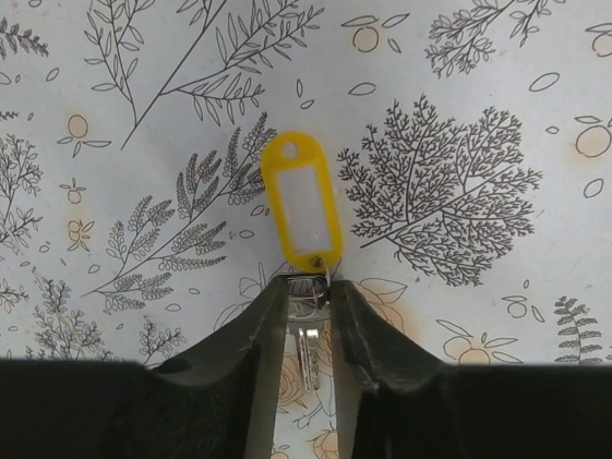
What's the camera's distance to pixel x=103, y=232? 168 mm
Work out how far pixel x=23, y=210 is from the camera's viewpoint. 174 mm
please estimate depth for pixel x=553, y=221 128 mm
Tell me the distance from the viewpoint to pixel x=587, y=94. 116 mm
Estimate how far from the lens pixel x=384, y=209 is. 139 mm
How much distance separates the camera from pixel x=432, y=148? 130 mm
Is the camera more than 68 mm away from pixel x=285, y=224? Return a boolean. True
